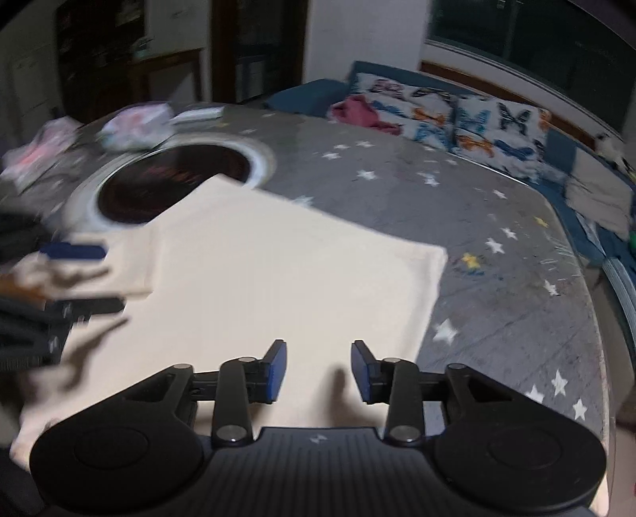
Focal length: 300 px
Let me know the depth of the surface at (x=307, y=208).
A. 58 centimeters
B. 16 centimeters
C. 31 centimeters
C. 31 centimeters
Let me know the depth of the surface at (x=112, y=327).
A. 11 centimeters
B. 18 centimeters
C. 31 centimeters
B. 18 centimeters
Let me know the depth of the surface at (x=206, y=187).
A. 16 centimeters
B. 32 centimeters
B. 32 centimeters
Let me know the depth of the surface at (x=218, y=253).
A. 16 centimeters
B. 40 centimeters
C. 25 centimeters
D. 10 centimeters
C. 25 centimeters
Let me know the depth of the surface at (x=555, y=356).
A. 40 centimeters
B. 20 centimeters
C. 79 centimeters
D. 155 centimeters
B. 20 centimeters
